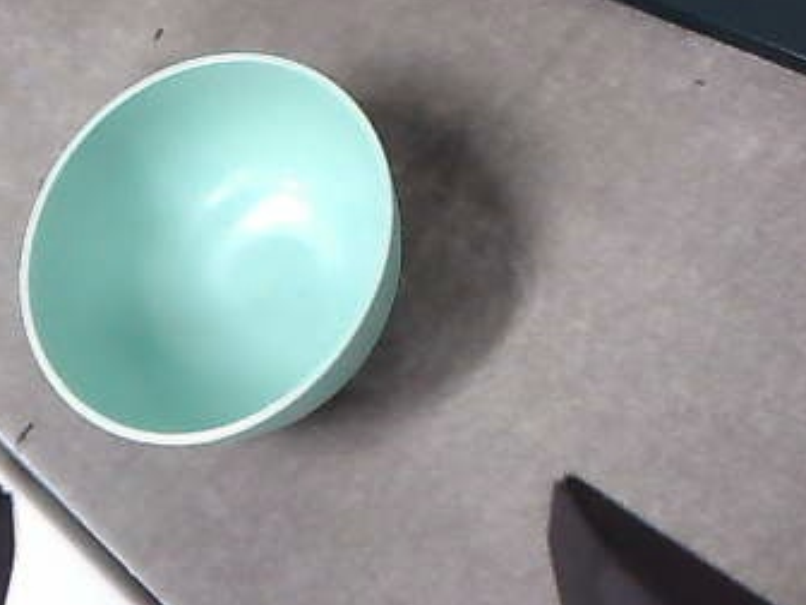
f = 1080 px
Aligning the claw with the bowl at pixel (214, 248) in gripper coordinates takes 2.2 cm left and 5.8 cm down.
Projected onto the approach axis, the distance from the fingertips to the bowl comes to 23.8 cm.
